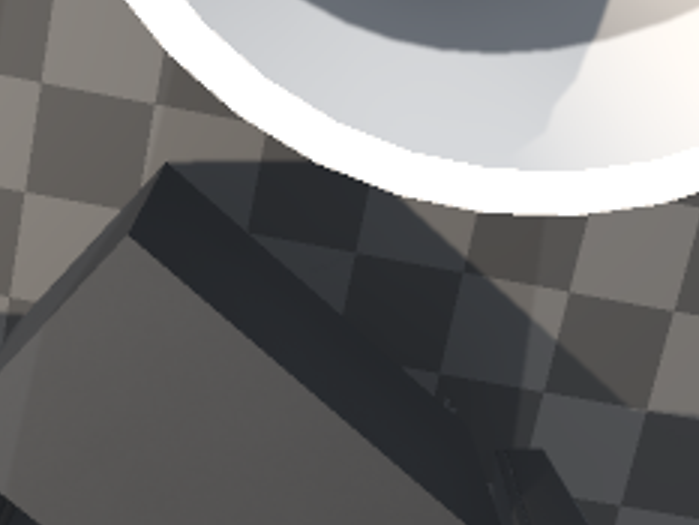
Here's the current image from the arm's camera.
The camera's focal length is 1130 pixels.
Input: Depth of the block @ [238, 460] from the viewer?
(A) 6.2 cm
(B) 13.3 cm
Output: (B) 13.3 cm
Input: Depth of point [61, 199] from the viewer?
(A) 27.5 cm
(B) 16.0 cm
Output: (B) 16.0 cm
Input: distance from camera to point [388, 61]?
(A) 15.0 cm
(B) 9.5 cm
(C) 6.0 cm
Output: (B) 9.5 cm
